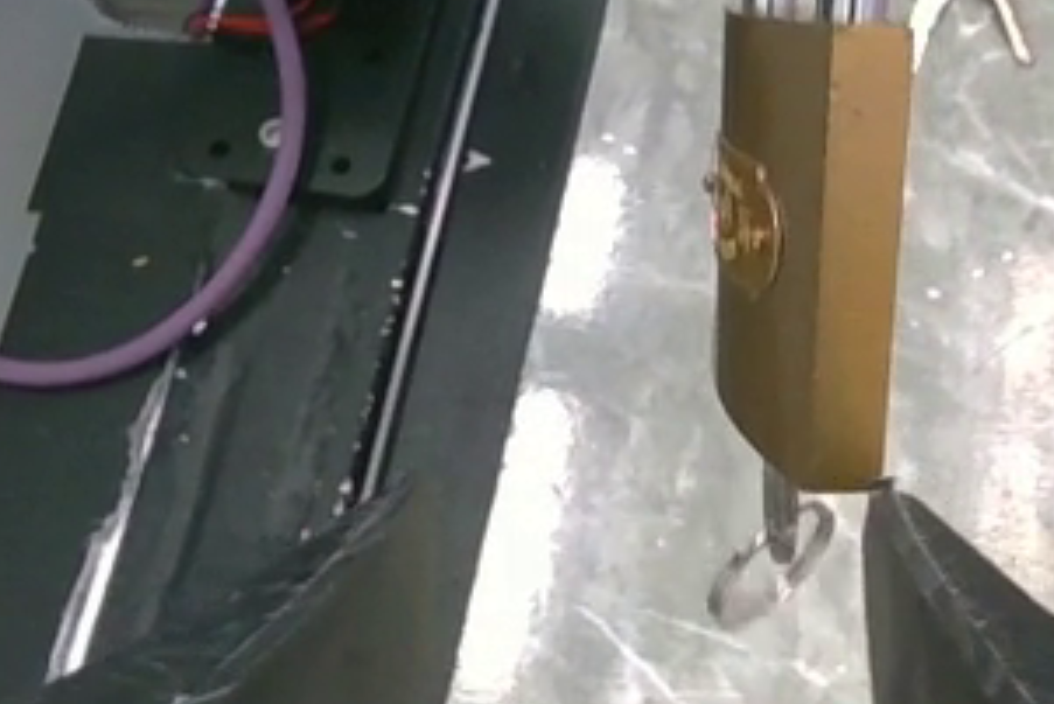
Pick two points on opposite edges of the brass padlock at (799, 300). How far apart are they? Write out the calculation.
Physical size ~ 5.0 cm
Edge pixels: (786, 479), (820, 25)
Apparent size = sqrt((820 - 786)**2 + (479 - 25)**2) = 455 px
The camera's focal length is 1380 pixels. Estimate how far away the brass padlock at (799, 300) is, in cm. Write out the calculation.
Depth = focal length * physical size / apparent size = 1380 * 5.0 / 455 = 15.2 cm
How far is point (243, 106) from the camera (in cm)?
43.8
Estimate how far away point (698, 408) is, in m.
0.405
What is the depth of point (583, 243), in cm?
42.6
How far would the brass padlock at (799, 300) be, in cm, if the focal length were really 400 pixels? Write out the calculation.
Depth = focal length * physical size / apparent size = 400 * 5.0 / 455 = 4.4 cm
